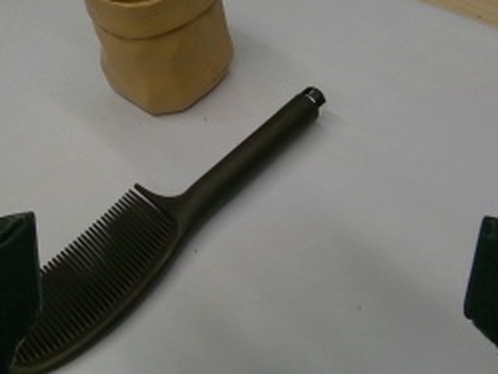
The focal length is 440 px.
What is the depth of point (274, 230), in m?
0.223
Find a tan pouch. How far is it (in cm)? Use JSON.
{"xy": [157, 11], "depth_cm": 22.1}
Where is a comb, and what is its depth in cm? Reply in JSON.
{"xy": [97, 278], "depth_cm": 20.9}
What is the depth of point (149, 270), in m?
0.207
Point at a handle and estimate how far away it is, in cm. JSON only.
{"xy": [245, 159], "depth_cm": 23.5}
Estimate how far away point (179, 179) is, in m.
0.247
